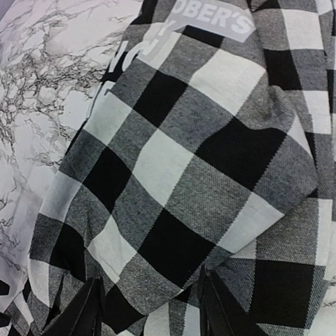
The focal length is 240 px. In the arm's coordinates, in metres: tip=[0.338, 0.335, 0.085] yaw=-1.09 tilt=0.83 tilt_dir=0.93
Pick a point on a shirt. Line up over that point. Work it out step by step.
Shirt: at (204, 161)
Going straight down, the gripper lands at: (177, 271)
Error right in the picture ~ 0.022 m
Error up in the picture ~ 0.061 m
Picture right, in the arm's axes = (cos(yaw), sin(yaw)) = (cos(-1.09), sin(-1.09)) = (0.462, -0.887)
Picture up, in the arm's axes = (-sin(yaw), cos(yaw)) = (0.887, 0.462)
Move = error right * picture right + error up * picture up = 0.022 * (0.462, -0.887) + 0.061 * (0.887, 0.462) = (0.064, 0.009) m
Target = tip + move = (0.338, 0.335) + (0.064, 0.009) = (0.402, 0.344) m
Distance to move = sqrt(0.064**2 + 0.009**2) = 0.065 m
Lined up to begin with (within 0.02 m)? 0.065 >= 0.02, so no
